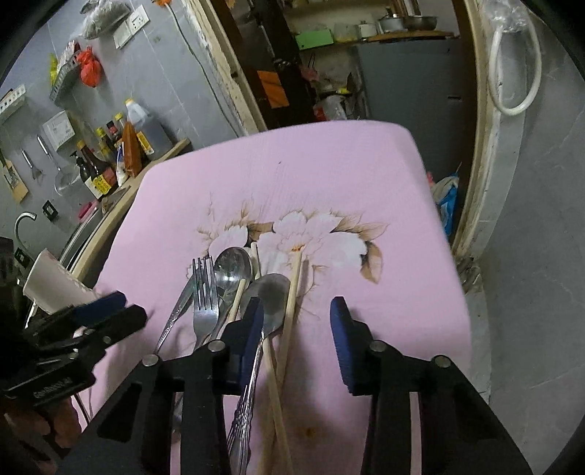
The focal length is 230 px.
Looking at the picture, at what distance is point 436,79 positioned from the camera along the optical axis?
57.2 centimetres

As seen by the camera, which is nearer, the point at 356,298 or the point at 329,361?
the point at 329,361

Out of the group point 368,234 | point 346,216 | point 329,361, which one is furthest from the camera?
point 346,216

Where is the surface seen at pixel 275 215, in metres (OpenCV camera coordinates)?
(-0.019, -0.031, 0.225)

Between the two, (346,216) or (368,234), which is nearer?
(368,234)

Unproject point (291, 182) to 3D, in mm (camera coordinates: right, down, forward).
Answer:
(-3, -73, 249)

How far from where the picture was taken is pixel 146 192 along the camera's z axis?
0.353 metres

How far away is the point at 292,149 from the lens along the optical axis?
0.285m

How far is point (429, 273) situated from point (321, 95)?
1.710 m

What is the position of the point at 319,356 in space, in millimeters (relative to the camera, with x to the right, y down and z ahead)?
(15, 65, 122)

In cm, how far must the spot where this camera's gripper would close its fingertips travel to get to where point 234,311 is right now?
5.2

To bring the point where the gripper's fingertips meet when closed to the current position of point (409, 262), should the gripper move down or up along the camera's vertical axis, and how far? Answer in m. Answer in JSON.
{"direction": "up", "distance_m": 0.025}

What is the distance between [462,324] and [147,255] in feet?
1.143

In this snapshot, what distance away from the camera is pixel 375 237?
6.53 inches

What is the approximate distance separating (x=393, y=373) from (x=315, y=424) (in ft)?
0.218

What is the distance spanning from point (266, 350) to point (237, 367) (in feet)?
0.209

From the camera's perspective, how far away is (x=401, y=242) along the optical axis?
0.155 metres

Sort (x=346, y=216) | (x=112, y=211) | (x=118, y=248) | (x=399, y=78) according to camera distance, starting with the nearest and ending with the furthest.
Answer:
(x=346, y=216) → (x=118, y=248) → (x=112, y=211) → (x=399, y=78)

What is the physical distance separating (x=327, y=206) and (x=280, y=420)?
17.8 centimetres

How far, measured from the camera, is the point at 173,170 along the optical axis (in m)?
0.354

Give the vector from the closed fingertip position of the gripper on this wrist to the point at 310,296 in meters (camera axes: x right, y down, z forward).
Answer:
(0.010, -0.002, 0.025)

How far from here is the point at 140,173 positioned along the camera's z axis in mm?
598

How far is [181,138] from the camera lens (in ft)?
2.122

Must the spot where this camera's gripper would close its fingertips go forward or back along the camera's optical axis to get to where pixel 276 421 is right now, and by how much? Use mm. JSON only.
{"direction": "back", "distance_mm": 31}

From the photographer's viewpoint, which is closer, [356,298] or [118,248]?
[356,298]

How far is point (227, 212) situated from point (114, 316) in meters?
0.177

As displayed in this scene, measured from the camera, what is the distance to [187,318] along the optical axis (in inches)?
6.83
